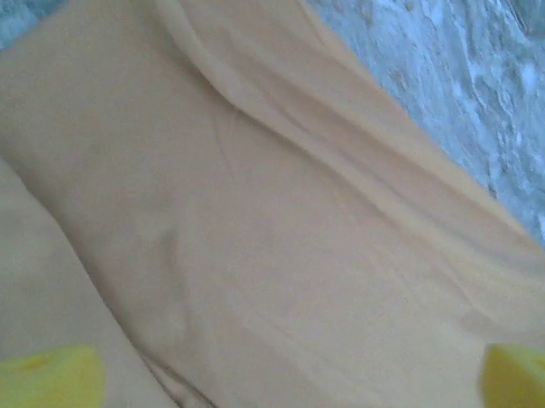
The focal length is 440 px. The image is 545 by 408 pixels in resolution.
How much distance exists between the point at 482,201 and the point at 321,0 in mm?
157

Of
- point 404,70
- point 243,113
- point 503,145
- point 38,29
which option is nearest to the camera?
point 38,29

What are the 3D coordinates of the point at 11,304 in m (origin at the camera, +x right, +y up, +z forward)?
(-0.098, -0.038, 0.165)

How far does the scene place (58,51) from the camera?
17.6 centimetres

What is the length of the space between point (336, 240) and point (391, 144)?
0.212 feet

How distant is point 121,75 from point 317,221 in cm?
11.3

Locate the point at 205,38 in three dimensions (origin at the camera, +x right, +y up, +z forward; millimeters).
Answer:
(-31, 76, 202)

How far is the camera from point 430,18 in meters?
0.261

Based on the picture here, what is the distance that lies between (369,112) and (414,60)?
0.156 ft

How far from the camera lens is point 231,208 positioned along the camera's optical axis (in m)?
0.203

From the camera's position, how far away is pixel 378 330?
23.6 centimetres

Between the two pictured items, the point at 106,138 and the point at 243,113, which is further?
the point at 243,113

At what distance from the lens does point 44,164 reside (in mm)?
172

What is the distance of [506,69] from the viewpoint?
289 millimetres

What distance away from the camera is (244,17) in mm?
210

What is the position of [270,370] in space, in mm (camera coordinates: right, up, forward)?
(-1, -79, 208)

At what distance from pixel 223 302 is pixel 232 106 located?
0.297ft

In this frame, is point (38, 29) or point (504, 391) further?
point (38, 29)

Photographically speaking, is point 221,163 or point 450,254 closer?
point 221,163

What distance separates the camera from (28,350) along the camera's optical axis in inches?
6.58

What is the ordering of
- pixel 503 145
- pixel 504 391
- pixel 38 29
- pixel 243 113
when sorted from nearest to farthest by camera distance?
pixel 504 391 → pixel 38 29 → pixel 243 113 → pixel 503 145

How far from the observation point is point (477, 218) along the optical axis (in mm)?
271
